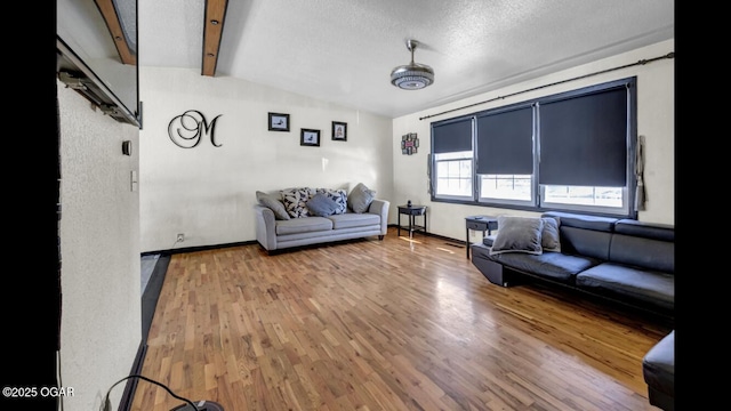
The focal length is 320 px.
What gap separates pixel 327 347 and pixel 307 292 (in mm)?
1048

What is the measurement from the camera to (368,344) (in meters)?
2.17

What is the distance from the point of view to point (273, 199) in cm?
490

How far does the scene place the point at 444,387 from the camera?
1.73m

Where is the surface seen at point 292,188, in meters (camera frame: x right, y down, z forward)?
(-1.24, -0.28, 5.42)

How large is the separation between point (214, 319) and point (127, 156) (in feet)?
4.83

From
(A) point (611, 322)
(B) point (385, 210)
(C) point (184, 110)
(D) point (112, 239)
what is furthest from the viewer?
(B) point (385, 210)

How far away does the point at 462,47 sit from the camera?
11.1 feet

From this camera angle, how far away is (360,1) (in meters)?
2.86

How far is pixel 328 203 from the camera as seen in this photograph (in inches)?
210

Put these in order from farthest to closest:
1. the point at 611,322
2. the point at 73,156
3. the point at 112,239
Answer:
the point at 611,322, the point at 112,239, the point at 73,156

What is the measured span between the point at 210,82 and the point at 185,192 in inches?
68.1

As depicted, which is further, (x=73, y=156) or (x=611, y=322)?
(x=611, y=322)

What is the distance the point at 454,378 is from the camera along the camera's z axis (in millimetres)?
1805

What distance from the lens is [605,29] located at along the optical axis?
9.25ft

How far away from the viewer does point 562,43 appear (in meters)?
3.12

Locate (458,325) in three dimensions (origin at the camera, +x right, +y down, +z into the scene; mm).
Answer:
(709, 918, 2414)

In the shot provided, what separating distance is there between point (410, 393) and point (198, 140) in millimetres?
4625

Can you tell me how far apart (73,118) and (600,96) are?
425 cm

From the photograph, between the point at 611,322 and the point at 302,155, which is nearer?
the point at 611,322

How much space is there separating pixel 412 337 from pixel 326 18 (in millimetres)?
3070

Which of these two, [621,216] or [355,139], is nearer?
[621,216]

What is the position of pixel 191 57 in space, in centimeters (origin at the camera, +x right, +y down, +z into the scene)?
(-238, -202, 432)
